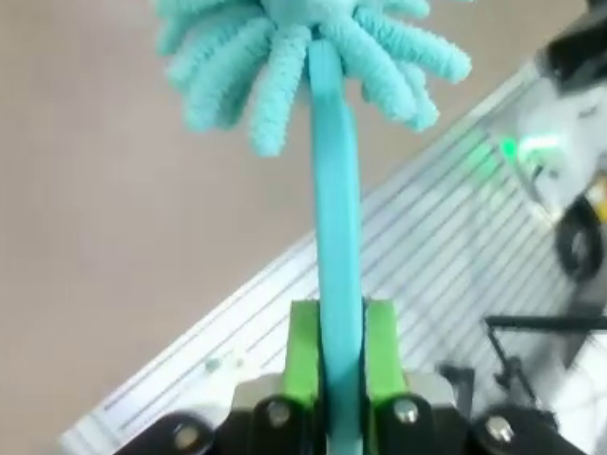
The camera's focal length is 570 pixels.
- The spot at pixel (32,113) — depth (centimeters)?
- Roughly 46.5 cm from the viewpoint.
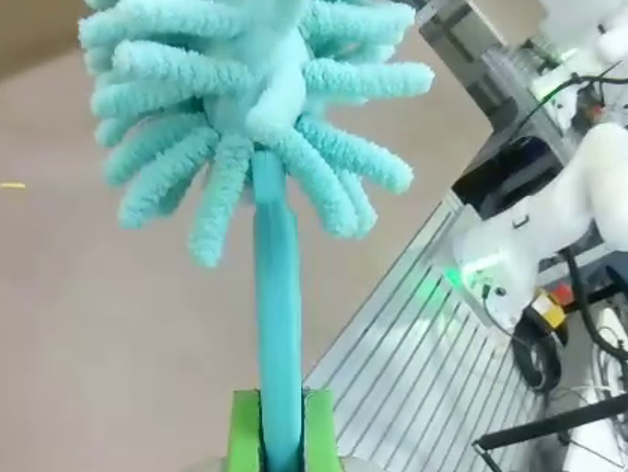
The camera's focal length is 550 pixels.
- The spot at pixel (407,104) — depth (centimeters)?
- Roughly 90.0 cm from the viewpoint.
